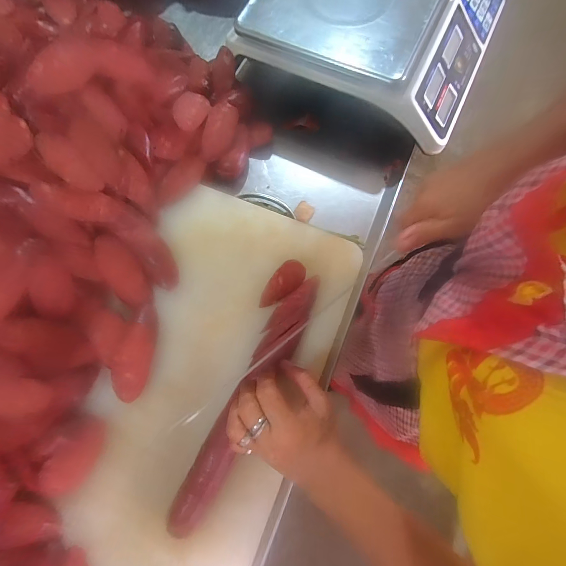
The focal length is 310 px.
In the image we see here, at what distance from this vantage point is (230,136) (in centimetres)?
41.8

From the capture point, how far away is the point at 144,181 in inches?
15.06

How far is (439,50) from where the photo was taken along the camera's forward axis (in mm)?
413

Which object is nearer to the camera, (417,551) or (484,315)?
(484,315)

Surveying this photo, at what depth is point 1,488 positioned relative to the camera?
11.31 inches

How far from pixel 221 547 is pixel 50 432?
0.21 metres

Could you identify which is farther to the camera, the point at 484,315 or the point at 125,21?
the point at 125,21

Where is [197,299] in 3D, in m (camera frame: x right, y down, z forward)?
(-0.106, 0.020, 0.383)

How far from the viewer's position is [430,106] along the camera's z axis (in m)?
0.40

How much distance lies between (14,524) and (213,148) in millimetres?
453

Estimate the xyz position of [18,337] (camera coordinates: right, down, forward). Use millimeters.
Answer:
(-263, 54, 307)

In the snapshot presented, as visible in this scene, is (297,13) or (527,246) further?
(297,13)

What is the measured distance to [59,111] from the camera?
1.108 ft

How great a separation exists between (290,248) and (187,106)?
22.4cm

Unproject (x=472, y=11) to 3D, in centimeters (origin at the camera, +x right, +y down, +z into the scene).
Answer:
(28.3, -40.6, 46.2)

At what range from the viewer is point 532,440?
151mm

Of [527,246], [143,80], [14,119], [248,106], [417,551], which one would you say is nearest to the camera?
[527,246]

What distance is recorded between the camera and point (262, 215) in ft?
1.31

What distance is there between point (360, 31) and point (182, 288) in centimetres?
38.9

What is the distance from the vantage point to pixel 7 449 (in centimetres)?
29.8

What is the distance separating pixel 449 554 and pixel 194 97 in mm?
554

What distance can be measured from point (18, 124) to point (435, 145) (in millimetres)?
483

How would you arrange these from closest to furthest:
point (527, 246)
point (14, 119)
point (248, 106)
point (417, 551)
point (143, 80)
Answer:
1. point (527, 246)
2. point (417, 551)
3. point (14, 119)
4. point (143, 80)
5. point (248, 106)
